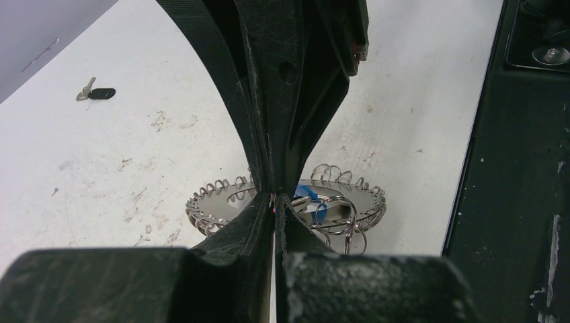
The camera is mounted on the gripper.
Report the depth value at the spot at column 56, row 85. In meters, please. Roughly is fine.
0.49 meters
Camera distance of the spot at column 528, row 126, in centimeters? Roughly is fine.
26 centimeters
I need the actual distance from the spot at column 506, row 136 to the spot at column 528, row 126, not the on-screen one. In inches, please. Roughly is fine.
1 inch
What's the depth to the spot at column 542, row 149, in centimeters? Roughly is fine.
25 centimeters
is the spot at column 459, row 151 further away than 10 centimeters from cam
Yes
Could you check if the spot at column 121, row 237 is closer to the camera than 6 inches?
No
